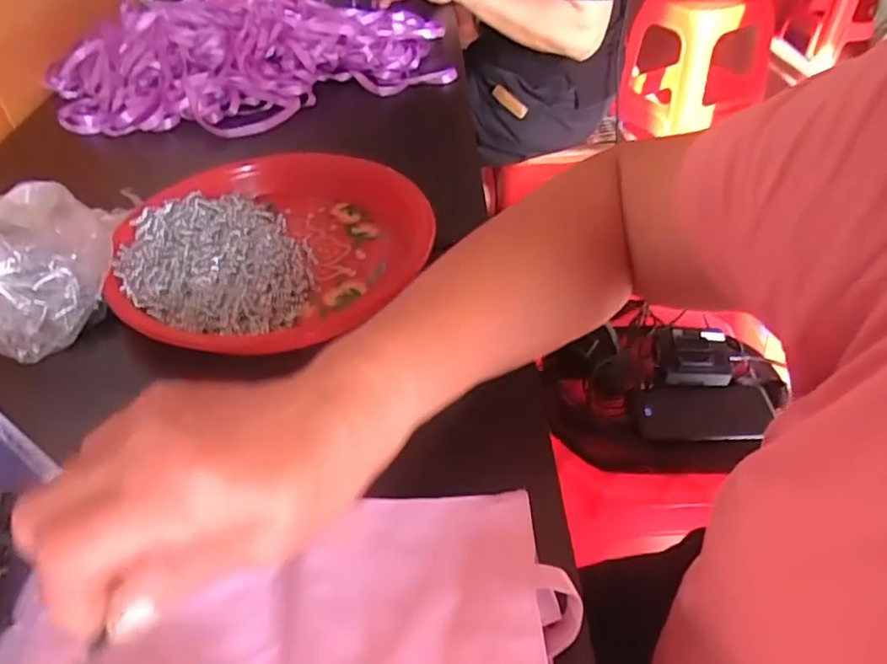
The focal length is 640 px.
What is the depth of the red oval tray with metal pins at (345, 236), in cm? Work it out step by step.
Edges: (102, 292), (435, 222)
Actual size ≈ 26.2 cm
Size in pixels = sqrt((435 - 102)^2 + (292 - 222)^2) = 340 px
Depth = focal length * actual size / size in pixels = 640 * 26.2 / 340 = 49.3 cm
